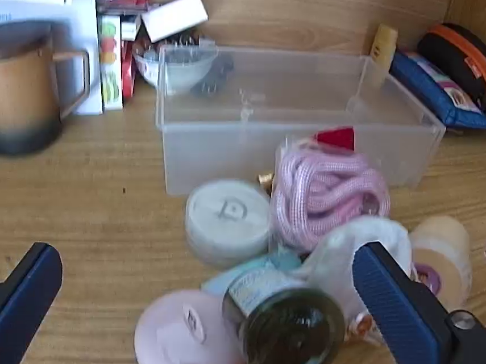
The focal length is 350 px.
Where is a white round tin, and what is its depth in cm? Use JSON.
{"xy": [228, 222], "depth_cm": 23.5}
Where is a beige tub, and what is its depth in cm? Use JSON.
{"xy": [441, 256], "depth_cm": 17.1}
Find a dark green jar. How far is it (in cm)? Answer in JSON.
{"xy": [288, 333], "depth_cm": 11.0}
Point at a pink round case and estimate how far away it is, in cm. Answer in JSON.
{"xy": [189, 344], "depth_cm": 15.1}
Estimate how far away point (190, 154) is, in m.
0.263
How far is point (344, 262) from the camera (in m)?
0.145
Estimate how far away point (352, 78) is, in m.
0.410
